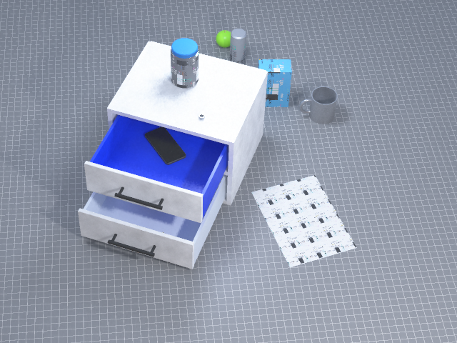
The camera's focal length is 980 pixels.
Prompt: In this image, is point <433, 125> over 700 centimetres away from the camera? Write 1 for yes and 0 for no.
Response: 0

Prompt: What's the distance from my viewpoint to the phone at <165, 146>? Say it as you would aloud.
Response: two hundred eighty-six centimetres

Prompt: What is the depth value of point <86, 207>? Say it as you would aloud.
Response: two hundred seventy-six centimetres

Prompt: From where this photo was taken, how far away is point <428, 50>? Say it as you would aloud.
Response: three hundred forty-one centimetres

